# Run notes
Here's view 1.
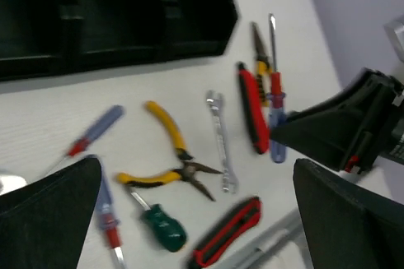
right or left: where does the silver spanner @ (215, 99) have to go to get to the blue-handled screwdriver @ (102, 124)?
left
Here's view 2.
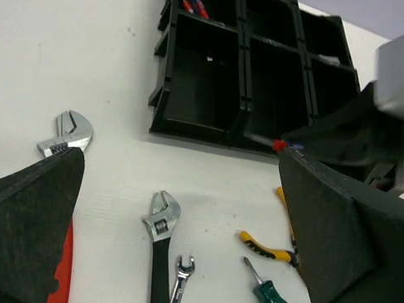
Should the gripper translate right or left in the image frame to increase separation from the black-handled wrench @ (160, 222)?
right
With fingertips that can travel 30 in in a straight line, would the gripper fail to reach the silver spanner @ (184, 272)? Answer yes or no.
No.
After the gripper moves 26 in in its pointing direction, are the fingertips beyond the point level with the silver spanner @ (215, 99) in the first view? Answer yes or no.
Yes.
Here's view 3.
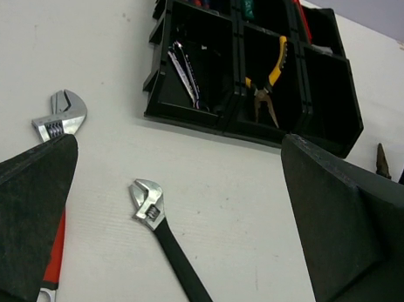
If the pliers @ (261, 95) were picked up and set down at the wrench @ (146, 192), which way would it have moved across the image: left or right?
left
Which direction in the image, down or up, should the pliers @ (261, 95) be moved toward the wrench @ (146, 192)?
down
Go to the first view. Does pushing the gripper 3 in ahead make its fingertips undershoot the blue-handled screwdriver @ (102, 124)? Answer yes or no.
Yes.
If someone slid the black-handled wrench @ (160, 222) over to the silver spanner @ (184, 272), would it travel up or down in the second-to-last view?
down
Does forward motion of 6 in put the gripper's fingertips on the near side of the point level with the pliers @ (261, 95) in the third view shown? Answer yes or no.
Yes.
